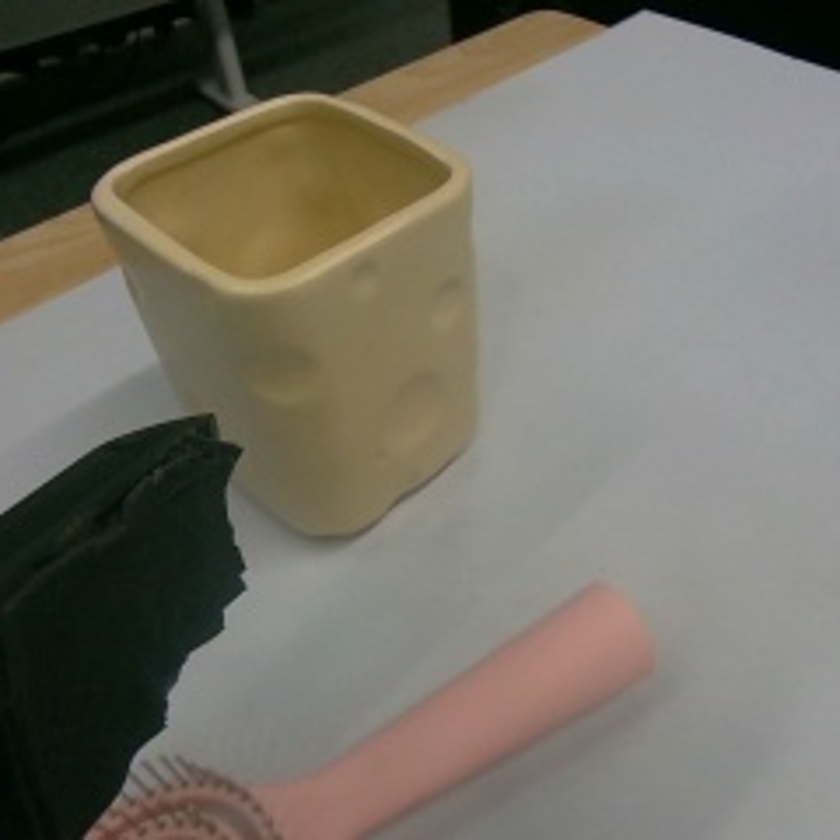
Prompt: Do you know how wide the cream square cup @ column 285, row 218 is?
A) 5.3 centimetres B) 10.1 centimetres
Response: B) 10.1 centimetres

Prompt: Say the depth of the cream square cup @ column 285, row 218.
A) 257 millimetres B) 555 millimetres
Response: A) 257 millimetres

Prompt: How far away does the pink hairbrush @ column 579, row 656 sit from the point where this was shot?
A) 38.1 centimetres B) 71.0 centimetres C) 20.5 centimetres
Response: C) 20.5 centimetres

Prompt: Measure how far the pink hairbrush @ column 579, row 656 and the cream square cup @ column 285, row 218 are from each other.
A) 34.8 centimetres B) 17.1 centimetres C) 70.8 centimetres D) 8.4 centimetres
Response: B) 17.1 centimetres

